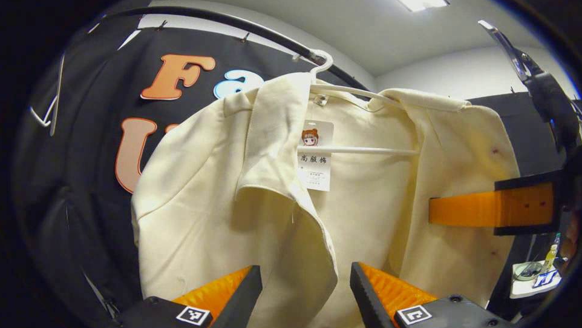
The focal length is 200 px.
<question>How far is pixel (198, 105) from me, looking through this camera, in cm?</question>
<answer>68.4</answer>
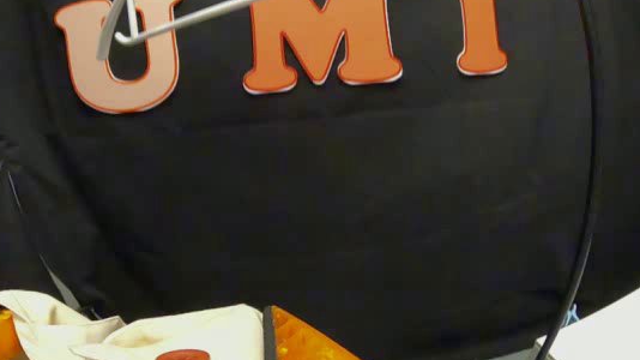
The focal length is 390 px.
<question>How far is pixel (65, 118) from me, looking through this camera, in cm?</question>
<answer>78.4</answer>
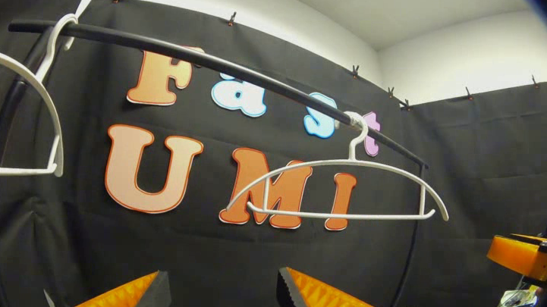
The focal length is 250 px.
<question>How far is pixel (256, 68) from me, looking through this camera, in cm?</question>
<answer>96.5</answer>
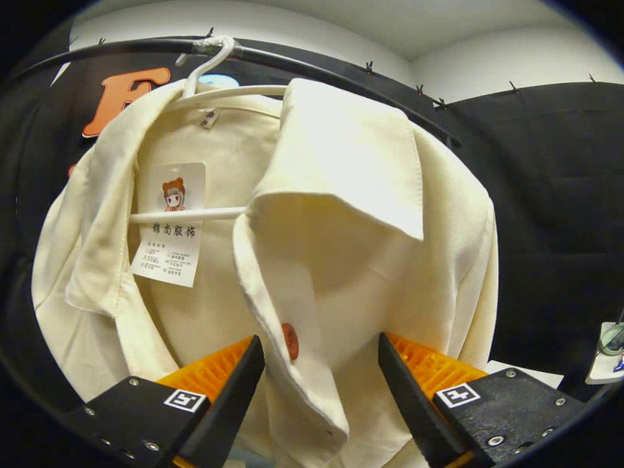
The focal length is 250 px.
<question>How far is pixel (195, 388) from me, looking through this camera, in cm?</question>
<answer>7.5</answer>
